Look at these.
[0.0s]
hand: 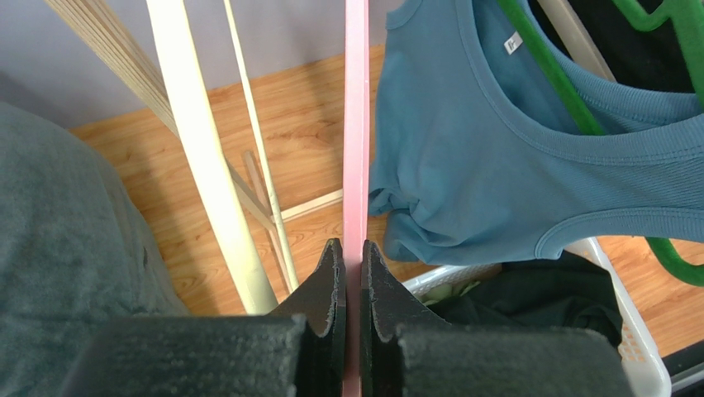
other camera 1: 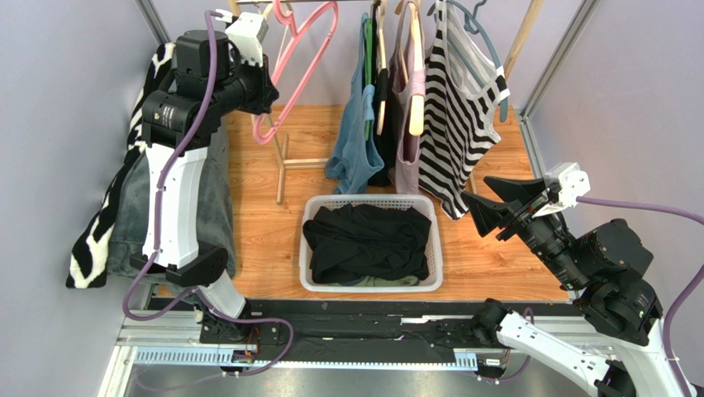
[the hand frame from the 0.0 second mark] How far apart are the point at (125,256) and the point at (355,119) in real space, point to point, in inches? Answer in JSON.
{"value_in": 16.4}
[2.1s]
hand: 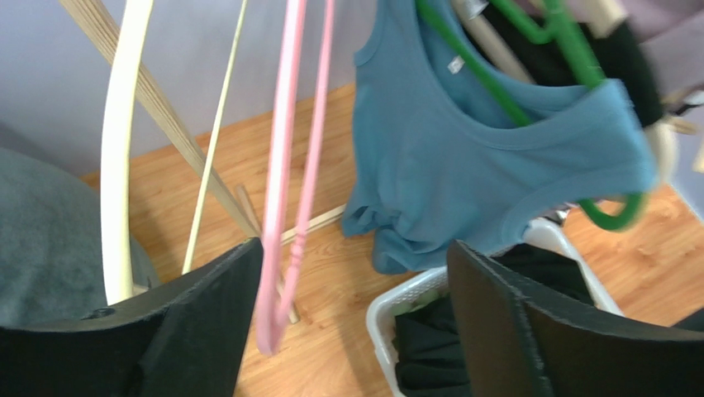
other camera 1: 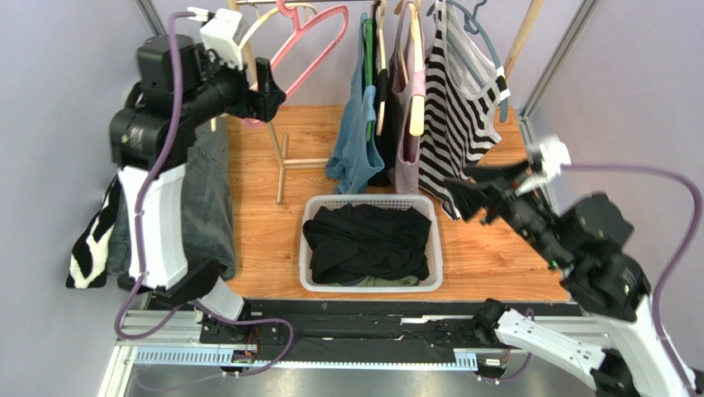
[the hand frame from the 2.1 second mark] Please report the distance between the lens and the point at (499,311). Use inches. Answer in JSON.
{"value_in": 3.6}
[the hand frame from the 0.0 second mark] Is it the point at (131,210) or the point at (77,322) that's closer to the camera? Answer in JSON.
{"value": "point at (77,322)"}
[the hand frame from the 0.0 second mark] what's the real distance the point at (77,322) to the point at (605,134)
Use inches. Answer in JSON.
{"value_in": 18.9}
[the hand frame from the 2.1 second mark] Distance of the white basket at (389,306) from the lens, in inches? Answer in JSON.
{"value_in": 20.3}
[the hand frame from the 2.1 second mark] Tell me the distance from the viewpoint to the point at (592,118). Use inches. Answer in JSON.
{"value_in": 9.0}
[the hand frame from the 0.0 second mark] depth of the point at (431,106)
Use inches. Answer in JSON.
{"value_in": 15.8}
